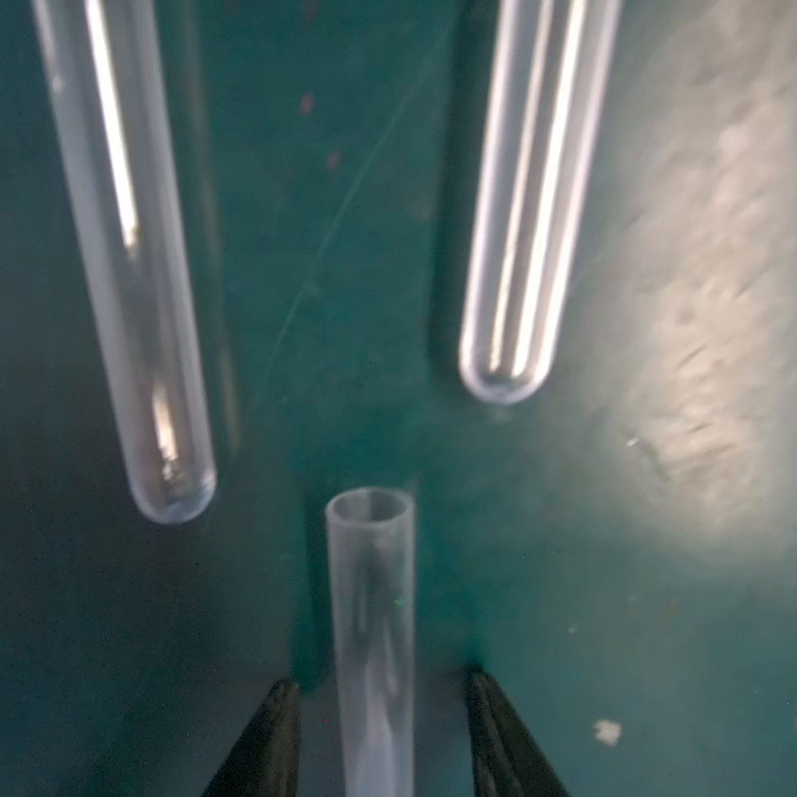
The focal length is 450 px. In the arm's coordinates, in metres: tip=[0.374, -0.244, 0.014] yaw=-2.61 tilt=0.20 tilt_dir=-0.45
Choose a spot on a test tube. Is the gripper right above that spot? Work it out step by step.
Test tube: at (99, 45)
Spot straight below the gripper: (381, 687)
Gap right in the picture ≈ -0.040 m
Gap up in the picture ≈ 0.107 m
Picture right, in the arm's axes = (cos(yaw), sin(yaw)) = (cos(-2.61), sin(-2.61)) = (-0.862, -0.507)
Picture up, in the arm's axes = (-sin(yaw), cos(yaw)) = (0.507, -0.862)
Move = gap right × picture right + gap up × picture up = -0.040 × (-0.862, -0.507) + 0.107 × (0.507, -0.862) = (0.089, -0.072) m
Goal = tip + move = (0.374, -0.244) + (0.089, -0.072) = (0.463, -0.316) m
Distance to move = √(0.089² + (-0.072)²) = 0.114 m
Lined up (within 0.02 m)? 0.114 ≥ 0.02, so no
